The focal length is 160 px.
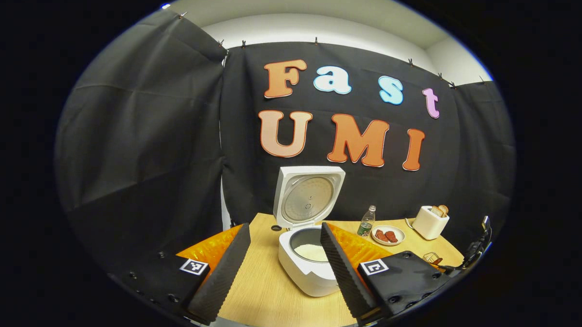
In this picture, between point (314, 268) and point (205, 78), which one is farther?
point (205, 78)

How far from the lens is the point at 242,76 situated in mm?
854

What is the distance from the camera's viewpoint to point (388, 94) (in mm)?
745

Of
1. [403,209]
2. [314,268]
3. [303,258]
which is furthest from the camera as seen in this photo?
[403,209]

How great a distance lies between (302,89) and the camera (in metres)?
0.83

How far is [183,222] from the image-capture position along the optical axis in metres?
0.60

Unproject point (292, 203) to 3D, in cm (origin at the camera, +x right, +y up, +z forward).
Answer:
(0.7, -13.9, 45.6)

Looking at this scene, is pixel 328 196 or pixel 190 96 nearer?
pixel 328 196

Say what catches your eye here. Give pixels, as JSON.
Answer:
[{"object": "white rice cooker", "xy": [308, 273]}]

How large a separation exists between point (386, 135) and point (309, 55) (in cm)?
76.2

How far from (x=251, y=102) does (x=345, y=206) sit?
0.95 metres

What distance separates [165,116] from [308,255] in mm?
853

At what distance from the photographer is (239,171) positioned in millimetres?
972

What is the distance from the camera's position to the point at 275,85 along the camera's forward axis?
2.763 ft

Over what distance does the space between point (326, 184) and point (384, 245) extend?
49.6 cm

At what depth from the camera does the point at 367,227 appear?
56.6cm

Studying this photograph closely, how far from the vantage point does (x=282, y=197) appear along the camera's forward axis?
424 mm

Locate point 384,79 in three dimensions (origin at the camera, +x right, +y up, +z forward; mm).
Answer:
(622, 620, 730)
